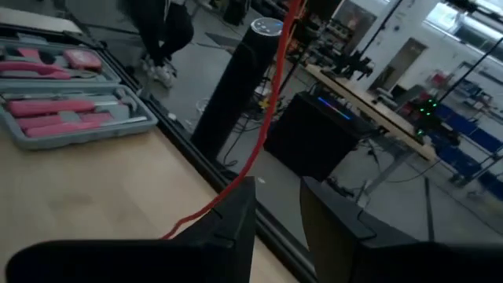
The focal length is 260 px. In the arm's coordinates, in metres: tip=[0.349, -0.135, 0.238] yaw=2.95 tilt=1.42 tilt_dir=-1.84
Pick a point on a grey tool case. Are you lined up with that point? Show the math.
Grey tool case: at (64, 93)
Where the gripper would land if it went straight down: below the image
Error right in the image ≈ -0.255 m
Error up in the image ≈ 0.307 m
Image right, in the arm's axes = (cos(yaw), sin(yaw)) = (cos(2.95), sin(2.95)) = (-0.982, 0.190)
Image up, in the arm's axes = (-sin(yaw), cos(yaw)) = (-0.190, -0.982)
Move = error right × image right + error up × image up = -0.255 × (-0.982, 0.190) + 0.307 × (-0.190, -0.982) = (0.192, -0.350) m
New position = tip + move = (0.349, -0.135) + (0.192, -0.350) = (0.541, -0.485) m
Distance to move = √(0.192² + (-0.350)²) = 0.399 m
Lined up (within 0.02 m)? 0.399 ≥ 0.02, so no
